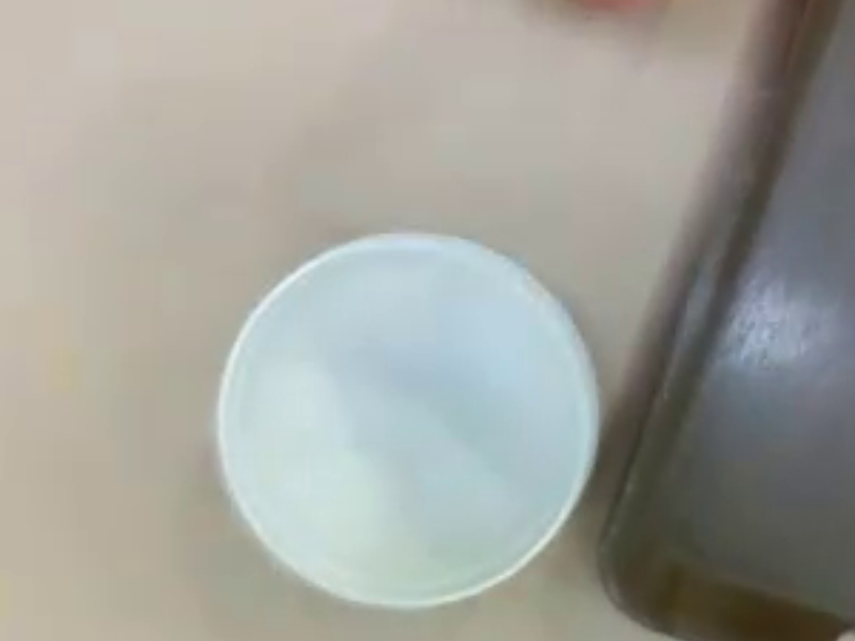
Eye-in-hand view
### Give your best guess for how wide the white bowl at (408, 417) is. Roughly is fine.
0.11m

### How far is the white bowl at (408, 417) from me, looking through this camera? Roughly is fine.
0.35m

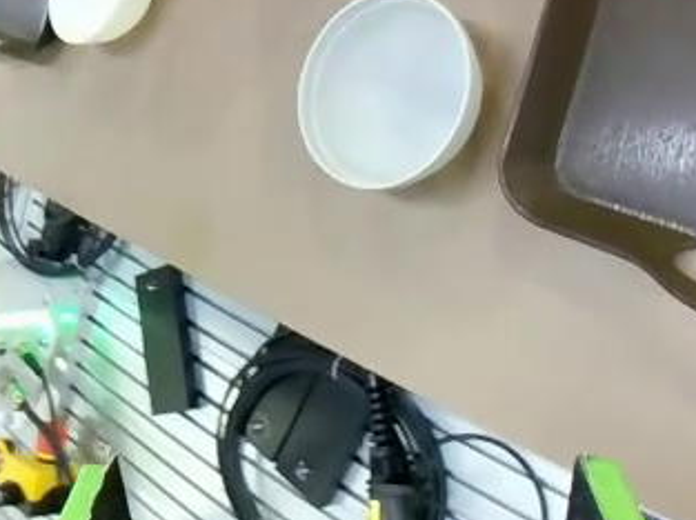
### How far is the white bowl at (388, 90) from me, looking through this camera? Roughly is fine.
0.48m

